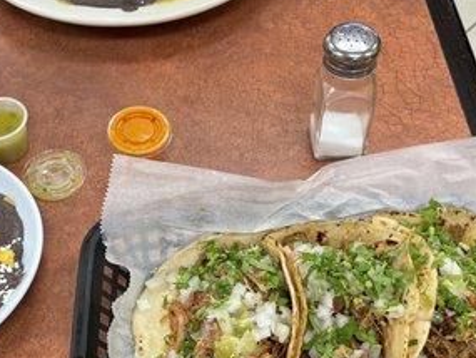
In real life, the salt shaker is about 9 centimetres long.
Measured in 3D, the distance from the white paper liner at (258,206) to the salt shaker at (344,91) is 10 centimetres.
The white paper liner sits 68 centimetres from the camera.
The salt shaker measures 4 centimetres across.
